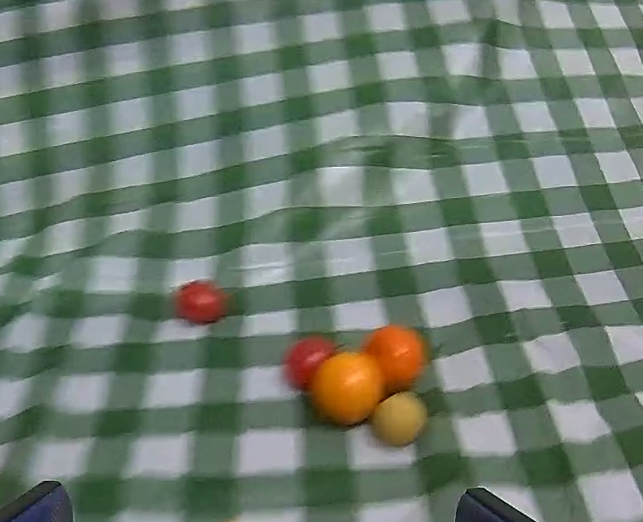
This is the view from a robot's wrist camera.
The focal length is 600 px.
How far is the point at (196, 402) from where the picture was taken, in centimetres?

34.9

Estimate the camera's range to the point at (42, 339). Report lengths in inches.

15.7

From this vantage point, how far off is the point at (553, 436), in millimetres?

303

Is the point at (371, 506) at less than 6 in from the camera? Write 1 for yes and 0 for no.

0

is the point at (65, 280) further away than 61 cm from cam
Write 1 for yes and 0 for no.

0

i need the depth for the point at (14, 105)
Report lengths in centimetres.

51.1

